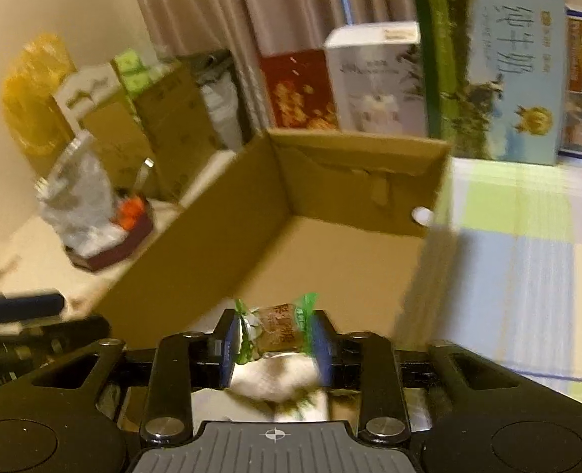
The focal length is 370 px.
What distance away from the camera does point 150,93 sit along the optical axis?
1.062 meters

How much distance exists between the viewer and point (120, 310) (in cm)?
28.5

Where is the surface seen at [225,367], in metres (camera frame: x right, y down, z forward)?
(-0.017, 0.035, 0.095)

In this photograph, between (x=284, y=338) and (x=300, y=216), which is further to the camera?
(x=300, y=216)

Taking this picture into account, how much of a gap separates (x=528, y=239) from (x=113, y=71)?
1543mm

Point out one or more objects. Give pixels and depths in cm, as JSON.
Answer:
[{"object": "box", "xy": [356, 178], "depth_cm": 40.1}, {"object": "candy", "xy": [276, 328], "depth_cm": 13.7}, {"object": "table", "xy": [577, 243], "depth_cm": 34.6}, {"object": "cloth", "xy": [271, 378], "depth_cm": 25.6}]

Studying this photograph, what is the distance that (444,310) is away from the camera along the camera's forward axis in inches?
13.47

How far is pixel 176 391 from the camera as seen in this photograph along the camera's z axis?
0.068m

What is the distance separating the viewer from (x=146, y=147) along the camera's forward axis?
3.523 feet

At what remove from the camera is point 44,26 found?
3.920 feet

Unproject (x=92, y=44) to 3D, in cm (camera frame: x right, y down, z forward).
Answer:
(-94.2, -91.5, 144.0)

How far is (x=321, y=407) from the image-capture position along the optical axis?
27.2 centimetres

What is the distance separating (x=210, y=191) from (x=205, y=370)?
0.288 m

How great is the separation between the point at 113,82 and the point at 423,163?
1409 mm

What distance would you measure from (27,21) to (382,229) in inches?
65.73

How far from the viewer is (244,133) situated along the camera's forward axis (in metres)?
1.751

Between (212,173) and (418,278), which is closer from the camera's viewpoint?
(418,278)

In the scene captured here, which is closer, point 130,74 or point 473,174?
point 473,174
